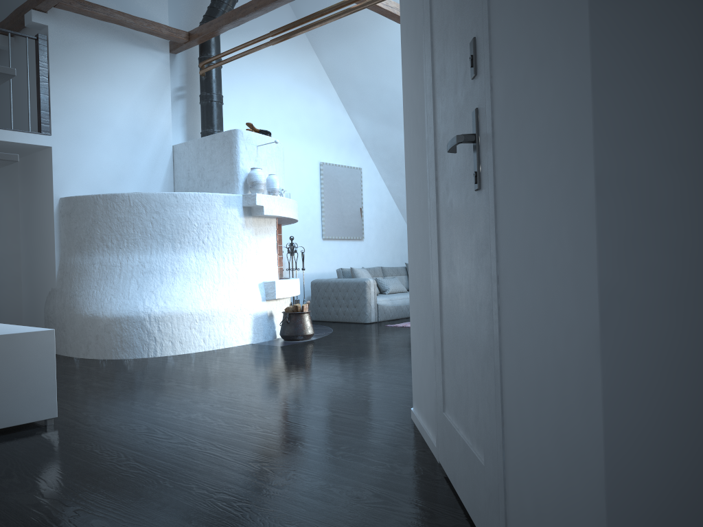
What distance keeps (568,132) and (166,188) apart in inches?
265

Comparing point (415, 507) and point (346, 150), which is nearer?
point (415, 507)

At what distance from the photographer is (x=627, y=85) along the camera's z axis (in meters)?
0.89

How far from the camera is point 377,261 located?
1043cm

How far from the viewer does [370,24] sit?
859 cm

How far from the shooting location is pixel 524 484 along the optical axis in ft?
4.37

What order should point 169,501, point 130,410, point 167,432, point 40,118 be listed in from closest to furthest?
point 169,501
point 167,432
point 130,410
point 40,118

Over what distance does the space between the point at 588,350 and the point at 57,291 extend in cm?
623

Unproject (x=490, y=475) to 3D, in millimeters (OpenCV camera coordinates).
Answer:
(366, 559, 1601)

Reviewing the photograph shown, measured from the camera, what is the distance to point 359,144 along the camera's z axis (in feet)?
33.3

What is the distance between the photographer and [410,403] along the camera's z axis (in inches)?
136

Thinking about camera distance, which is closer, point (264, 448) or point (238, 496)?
point (238, 496)

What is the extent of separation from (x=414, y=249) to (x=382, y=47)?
21.6ft

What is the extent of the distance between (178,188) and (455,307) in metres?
5.83

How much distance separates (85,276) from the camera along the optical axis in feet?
19.7

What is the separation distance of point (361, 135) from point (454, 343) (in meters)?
8.43

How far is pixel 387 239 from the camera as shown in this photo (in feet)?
35.0

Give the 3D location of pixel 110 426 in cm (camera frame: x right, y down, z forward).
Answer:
(-125, 85, 316)

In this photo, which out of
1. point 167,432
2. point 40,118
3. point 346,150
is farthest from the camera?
point 346,150

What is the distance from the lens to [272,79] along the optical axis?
8.75 m

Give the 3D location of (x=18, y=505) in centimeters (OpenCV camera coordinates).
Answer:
(-116, 84, 211)

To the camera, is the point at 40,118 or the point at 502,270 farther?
the point at 40,118

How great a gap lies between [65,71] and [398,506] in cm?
607
